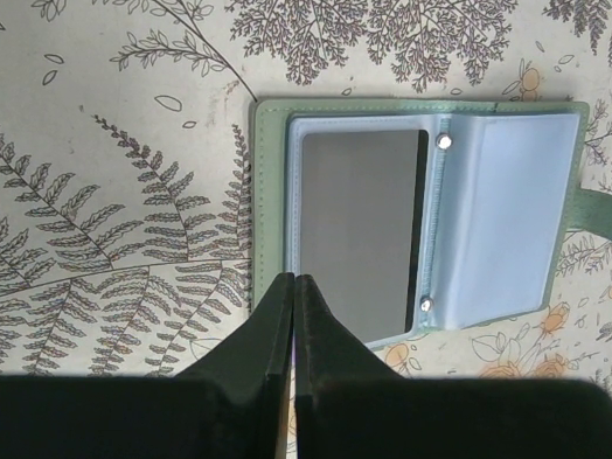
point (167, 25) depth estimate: 0.148 m
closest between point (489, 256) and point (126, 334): point (126, 334)
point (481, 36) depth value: 0.198 m
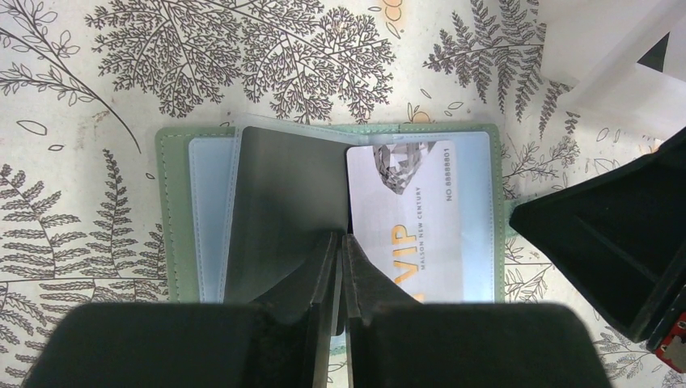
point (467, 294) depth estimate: 0.184 m
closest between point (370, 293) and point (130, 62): point (370, 293)
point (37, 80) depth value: 0.119 m
